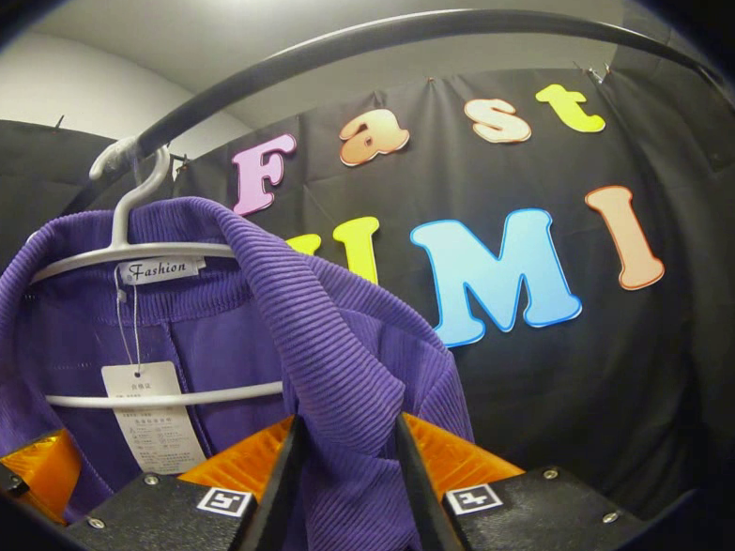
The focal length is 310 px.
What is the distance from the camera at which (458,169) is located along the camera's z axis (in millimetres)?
716

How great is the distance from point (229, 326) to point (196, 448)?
97 mm

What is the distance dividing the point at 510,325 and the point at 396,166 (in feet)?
1.793

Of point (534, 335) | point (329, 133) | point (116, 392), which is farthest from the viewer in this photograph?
point (329, 133)

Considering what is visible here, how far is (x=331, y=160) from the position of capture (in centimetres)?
85.7

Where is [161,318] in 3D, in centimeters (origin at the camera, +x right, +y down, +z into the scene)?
(-12.2, 2.9, 14.7)

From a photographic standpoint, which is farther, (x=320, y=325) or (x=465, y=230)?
(x=465, y=230)

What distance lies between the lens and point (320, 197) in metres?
0.835

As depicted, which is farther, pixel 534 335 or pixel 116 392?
pixel 534 335

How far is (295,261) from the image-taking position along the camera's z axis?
5.54 inches

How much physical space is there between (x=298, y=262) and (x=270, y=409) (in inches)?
3.87

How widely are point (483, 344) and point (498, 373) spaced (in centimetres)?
8.2

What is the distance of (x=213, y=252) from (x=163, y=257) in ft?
0.106

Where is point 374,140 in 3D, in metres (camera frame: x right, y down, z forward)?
(0.025, -0.463, 0.826)

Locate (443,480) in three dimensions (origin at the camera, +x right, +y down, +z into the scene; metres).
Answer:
(0.026, 0.075, 0.074)

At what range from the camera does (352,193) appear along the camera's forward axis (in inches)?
31.61

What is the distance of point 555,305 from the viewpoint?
56.8 centimetres

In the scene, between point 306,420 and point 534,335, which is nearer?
point 306,420

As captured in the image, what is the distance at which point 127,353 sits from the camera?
0.423 feet

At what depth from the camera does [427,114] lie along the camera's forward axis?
0.795m

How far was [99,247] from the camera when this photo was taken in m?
0.125

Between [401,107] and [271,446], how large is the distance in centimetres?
102.4

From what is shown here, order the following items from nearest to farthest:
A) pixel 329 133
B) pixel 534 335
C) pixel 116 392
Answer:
pixel 116 392 < pixel 534 335 < pixel 329 133
